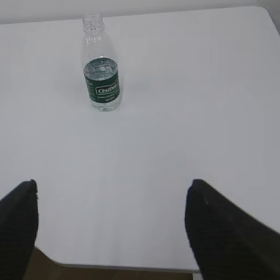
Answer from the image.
check: width of the bottle at 100,75 < 20 mm?
no
How far does the bottle at 100,75 extend at its longest? Answer in a sentence.
It's about 169 mm long.
